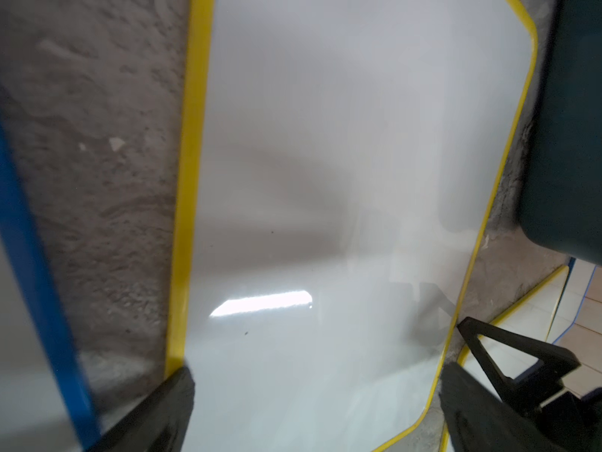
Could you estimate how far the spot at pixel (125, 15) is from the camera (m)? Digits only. 0.070
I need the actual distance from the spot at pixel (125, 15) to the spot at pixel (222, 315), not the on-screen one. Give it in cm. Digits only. 9.2
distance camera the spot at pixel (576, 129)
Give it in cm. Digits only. 16.6
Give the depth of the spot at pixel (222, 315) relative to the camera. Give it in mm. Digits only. 103
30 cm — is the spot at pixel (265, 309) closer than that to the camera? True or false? True.
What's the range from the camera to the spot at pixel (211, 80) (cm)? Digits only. 8.2
